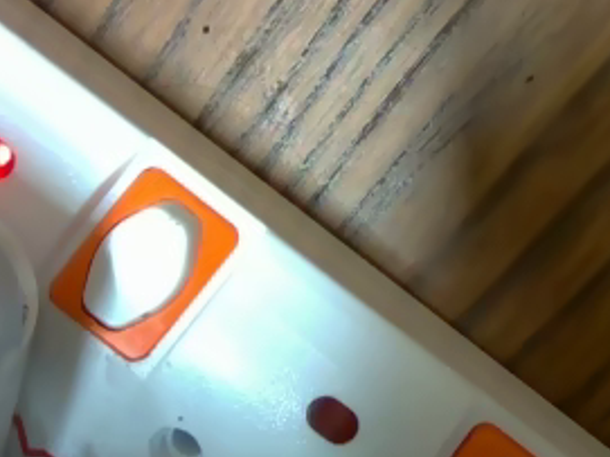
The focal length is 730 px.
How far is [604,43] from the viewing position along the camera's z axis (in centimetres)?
10.0

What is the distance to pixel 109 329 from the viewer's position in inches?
3.86

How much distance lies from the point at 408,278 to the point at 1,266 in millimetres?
57

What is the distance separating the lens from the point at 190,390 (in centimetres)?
9.7

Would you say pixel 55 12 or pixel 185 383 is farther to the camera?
pixel 55 12

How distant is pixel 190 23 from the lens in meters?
0.12

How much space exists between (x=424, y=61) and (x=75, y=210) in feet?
0.17

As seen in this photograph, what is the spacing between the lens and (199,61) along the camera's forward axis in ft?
0.38

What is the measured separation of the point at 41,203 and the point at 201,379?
0.03 m

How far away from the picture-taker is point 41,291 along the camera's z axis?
0.10 metres

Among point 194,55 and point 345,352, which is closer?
point 345,352

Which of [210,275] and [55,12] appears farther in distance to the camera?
[55,12]

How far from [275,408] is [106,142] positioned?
41mm

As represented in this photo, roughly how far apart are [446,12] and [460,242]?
1.33 inches

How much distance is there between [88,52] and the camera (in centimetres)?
11.7

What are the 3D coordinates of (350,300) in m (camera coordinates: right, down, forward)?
(0.006, 0.010, 0.096)

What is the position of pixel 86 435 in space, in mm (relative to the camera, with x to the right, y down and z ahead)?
(-29, 28, 100)

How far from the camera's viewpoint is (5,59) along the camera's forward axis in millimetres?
102

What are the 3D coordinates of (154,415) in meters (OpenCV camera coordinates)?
(-0.019, 0.025, 0.098)

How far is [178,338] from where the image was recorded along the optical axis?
0.318 feet

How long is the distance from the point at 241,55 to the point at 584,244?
0.194ft
